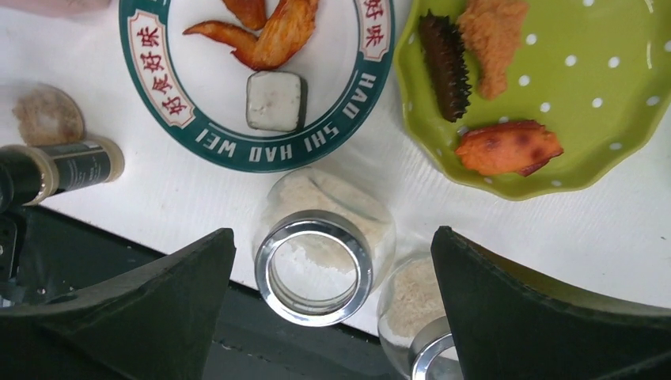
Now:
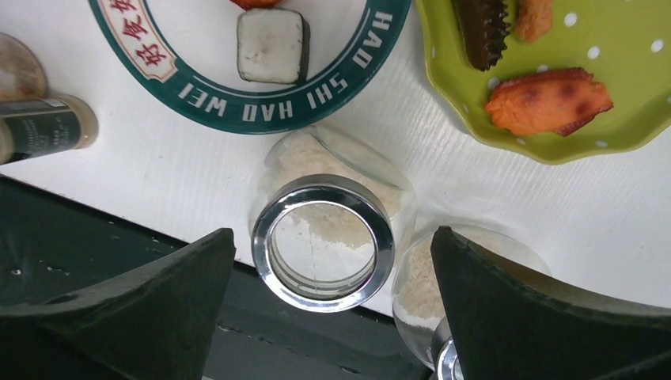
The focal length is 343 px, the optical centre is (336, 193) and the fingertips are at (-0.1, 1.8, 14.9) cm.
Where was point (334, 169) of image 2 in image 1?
[325, 205]
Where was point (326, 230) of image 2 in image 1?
[320, 256]
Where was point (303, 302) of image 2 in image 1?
[296, 316]
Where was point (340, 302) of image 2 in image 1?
[328, 317]
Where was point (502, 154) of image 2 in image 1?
[474, 191]
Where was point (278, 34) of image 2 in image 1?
[281, 91]
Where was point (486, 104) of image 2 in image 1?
[456, 149]
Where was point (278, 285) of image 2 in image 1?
[276, 302]
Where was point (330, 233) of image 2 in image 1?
[324, 259]
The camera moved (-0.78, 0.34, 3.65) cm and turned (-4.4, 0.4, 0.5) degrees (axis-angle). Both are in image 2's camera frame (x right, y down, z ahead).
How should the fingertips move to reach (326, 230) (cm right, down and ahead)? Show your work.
In image 1: (320, 256)
Lens distortion: small
With the camera's turn undone = (320, 256) rotated by (4.4, -0.4, -0.5) degrees = (318, 229)
Parallax in x = 318 - 326 = -8 px, too small to triangulate
Depth ≈ 16.5 cm
Right of the camera = (x - centre x) * depth / focal length = (326 - 336) * 16.5 / 343 = -0.5 cm
Down from the camera = (y - centre y) * depth / focal length = (230 - 193) * 16.5 / 343 = 1.8 cm
From the fingertips = (right, down, depth) - fingertips = (-0.5, 1.8, 16.5) - (-0.1, 1.8, 14.9) = (-0.4, 0.0, 1.6) cm
Between the fingers? maybe
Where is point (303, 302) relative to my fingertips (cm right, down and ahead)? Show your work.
In image 1: (296, 316)
Lens distortion: small, but the shift is too small to rely on once the turn is undone
Depth ≈ 17.0 cm
Right of the camera = (x - centre x) * depth / focal length = (303 - 336) * 17.0 / 343 = -1.6 cm
Down from the camera = (y - centre y) * depth / focal length = (302 - 193) * 17.0 / 343 = 5.4 cm
From the fingertips = (right, down, depth) - fingertips = (-1.6, 5.4, 17.0) - (-0.1, 1.8, 14.9) = (-1.5, 3.6, 2.1) cm
Between the fingers? no
